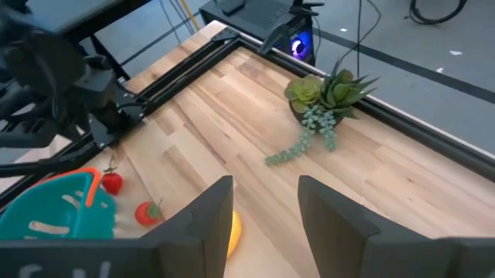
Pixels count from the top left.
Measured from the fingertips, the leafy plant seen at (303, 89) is 33.2 centimeters away.
